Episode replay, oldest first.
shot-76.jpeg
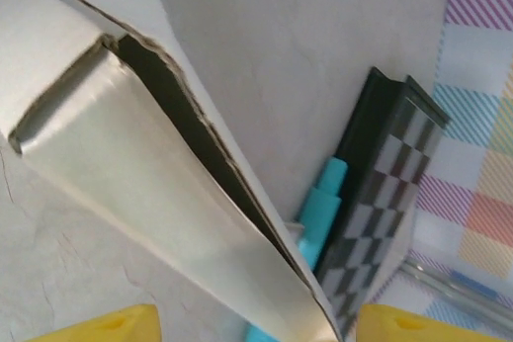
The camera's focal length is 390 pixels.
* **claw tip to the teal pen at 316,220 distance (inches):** 12
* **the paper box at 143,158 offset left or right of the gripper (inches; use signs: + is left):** 1
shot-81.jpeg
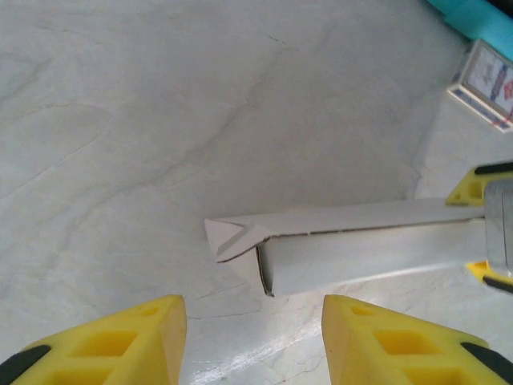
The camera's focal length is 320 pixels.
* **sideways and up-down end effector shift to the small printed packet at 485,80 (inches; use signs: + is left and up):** [-10, 1]
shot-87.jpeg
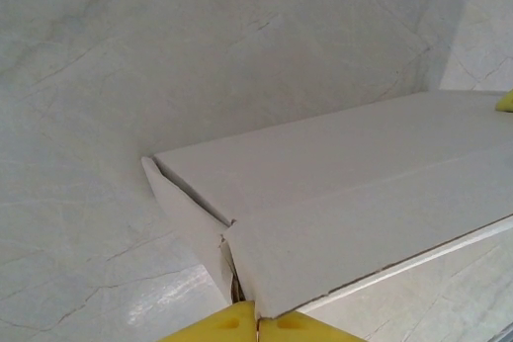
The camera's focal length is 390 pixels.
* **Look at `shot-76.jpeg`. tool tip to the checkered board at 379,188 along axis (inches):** 13
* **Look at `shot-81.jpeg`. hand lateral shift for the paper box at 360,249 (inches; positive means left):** -2
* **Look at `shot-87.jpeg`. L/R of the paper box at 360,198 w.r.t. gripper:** right
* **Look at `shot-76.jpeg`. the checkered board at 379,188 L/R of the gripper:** right
